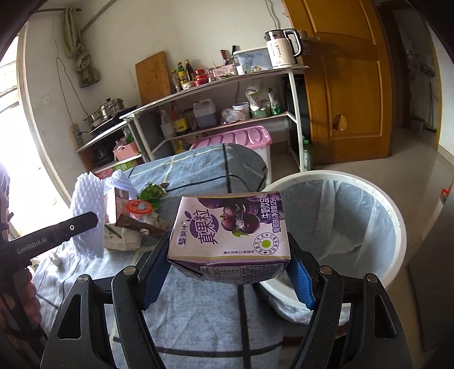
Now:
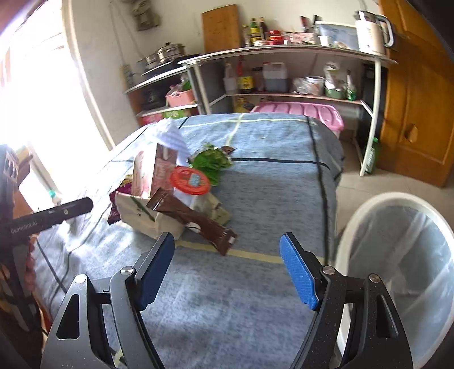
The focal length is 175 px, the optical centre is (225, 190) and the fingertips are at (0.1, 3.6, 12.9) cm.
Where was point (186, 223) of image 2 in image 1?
[140, 230]
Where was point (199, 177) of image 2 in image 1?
[145, 204]
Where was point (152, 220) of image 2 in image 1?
[119, 237]
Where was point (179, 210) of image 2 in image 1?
[135, 224]
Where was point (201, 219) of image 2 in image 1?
[149, 227]
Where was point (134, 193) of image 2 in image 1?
[105, 224]
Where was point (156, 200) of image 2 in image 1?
[120, 221]
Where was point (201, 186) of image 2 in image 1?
[147, 209]
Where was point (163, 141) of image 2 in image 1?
[118, 185]
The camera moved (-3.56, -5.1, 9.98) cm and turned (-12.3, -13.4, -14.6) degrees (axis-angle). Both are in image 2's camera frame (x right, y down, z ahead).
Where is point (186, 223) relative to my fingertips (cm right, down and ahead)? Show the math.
Match in image 1: (140, 230)
Lens distortion: large, but it has little effect on this depth
With the camera's turn undone = (140, 230) rotated by (12.3, 13.4, 14.6) degrees = (185, 175)
Parallax in y = 175 - 223 = -48 px
Pixels from centre = 175 - 190 = -15 px
Depth = (focal length * move down - pixels from centre * move ahead) / parallax = (175 * (-5.1) - (-15) * 9.98) / (-48) = (-892.5 - (-149.7)) / (-48) = -742.8 / (-48) = 15.5 cm
Right of the camera ~ -3.6 cm
Down from the camera ~ 3.0 cm
From the fingertips = (right, down, depth) - fingertips = (-3.6, 3.0, 15.5) - (0.1, 3.6, 12.9) = (-3.7, -0.6, 2.6) cm
If I closed now, would that point be between the fingertips? no
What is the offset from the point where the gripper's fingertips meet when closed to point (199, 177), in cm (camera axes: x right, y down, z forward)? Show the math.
Match in image 1: (145, 204)
Lens distortion: small
With the camera's turn undone = (145, 204) rotated by (12.3, 13.4, 14.6) degrees = (193, 152)
Parallax in y = 152 - 177 = -25 px
Pixels from centre = 152 - 190 = -38 px
Depth = (focal length * move down - pixels from centre * move ahead) / parallax = (175 * (-5.1) - (-38) * 9.98) / (-25) = (-892.5 - (-379.24)) / (-25) = -513.26 / (-25) = 20.5 cm
Right of the camera = (x - centre x) * depth / focal length = (199 - 225) * 20.5 / 175 = -3.0 cm
Down from the camera = (y - centre y) * depth / focal length = (177 - 190) * 20.5 / 175 = -1.5 cm
From the fingertips = (right, down, depth) - fingertips = (-3.0, -1.5, 20.5) - (0.1, 3.6, 12.9) = (-3.1, -5.1, 7.6) cm
If I closed now, would that point be between the fingertips? no
